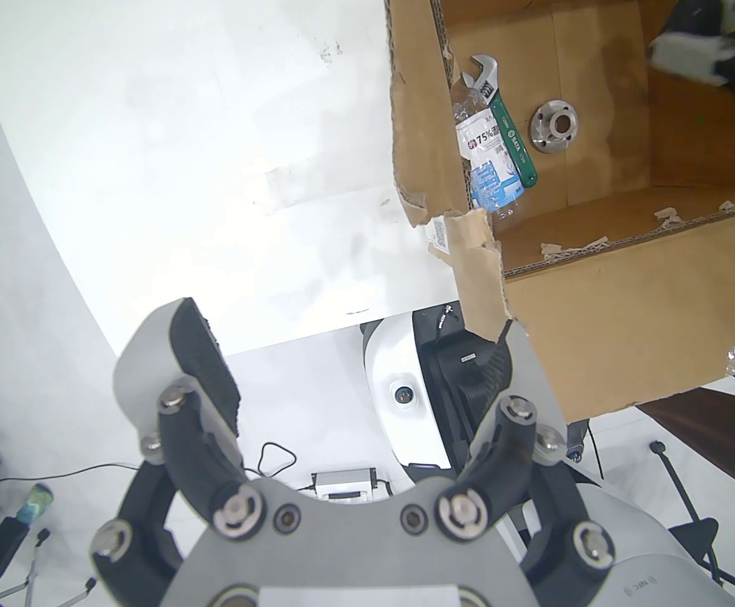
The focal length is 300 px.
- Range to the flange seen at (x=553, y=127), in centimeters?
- 32.6cm.
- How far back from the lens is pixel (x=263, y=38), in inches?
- 11.9in.
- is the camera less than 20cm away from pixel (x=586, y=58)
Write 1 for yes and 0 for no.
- 0
